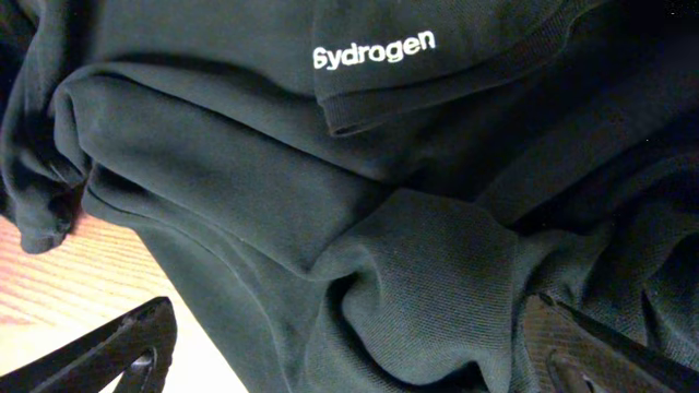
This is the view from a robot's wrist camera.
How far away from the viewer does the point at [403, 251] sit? roughly 123 mm
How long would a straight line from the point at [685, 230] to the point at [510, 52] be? roughly 88 mm
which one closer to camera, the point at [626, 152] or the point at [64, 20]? the point at [626, 152]
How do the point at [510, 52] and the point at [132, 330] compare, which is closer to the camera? the point at [132, 330]
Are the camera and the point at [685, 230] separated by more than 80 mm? yes
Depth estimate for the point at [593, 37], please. roughly 137 mm
